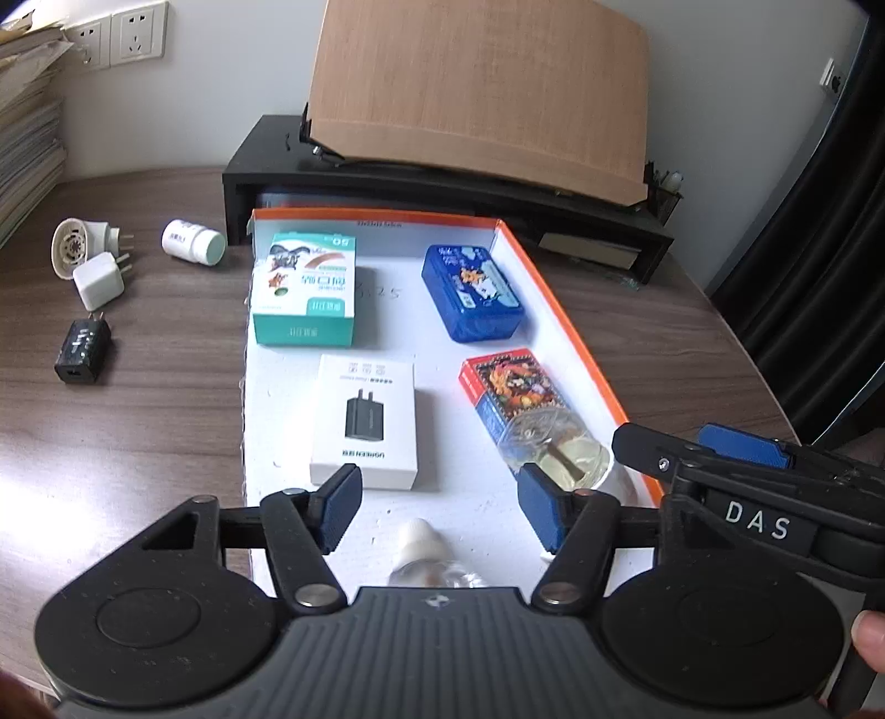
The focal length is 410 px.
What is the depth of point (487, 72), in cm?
33.0
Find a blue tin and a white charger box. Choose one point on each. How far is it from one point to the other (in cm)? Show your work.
Blue tin: pixel (472, 292), depth ≈ 31.1 cm
White charger box: pixel (364, 421), depth ≈ 22.4 cm
Offset across the image ≈ 11.1 cm
Depth offset = 31.1 - 22.4 = 8.7 cm
Straight-line distance = √(offset across the image² + depth offset²) = √(11.1² + 8.7²) = 14.1 cm
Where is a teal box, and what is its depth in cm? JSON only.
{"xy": [304, 291], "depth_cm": 27.1}
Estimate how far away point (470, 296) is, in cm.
30.8
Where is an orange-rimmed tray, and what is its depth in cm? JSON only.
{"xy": [575, 342], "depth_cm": 28.7}
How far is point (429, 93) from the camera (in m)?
0.327
